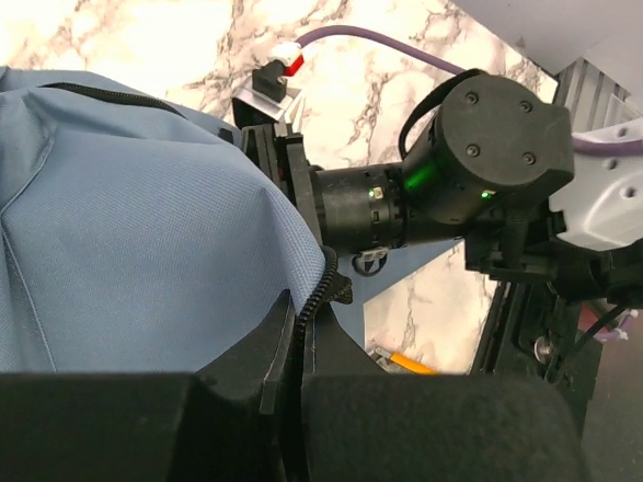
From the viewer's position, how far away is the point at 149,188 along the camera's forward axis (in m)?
0.182

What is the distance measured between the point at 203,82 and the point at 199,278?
0.265m

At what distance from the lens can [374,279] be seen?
1.300ft

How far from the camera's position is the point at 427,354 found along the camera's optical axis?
40.2cm

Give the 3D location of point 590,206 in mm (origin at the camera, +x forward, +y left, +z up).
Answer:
(225, -143, 18)

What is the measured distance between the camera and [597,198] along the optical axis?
0.729 ft

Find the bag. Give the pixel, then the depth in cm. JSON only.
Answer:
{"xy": [135, 229], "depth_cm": 18.4}

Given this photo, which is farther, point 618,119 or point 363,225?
point 618,119

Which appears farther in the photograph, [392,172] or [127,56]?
[127,56]

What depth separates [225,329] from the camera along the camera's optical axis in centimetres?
18.1

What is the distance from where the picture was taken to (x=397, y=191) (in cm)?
24.7

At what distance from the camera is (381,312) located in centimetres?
39.6

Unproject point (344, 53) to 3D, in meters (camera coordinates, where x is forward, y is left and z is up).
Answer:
(0.450, -0.024, 0.196)

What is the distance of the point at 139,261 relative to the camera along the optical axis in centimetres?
18.7

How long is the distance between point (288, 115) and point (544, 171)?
0.533ft

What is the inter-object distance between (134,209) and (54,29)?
10.82 inches

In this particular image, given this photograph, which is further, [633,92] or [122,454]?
[633,92]

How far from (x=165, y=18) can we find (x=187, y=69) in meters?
0.054
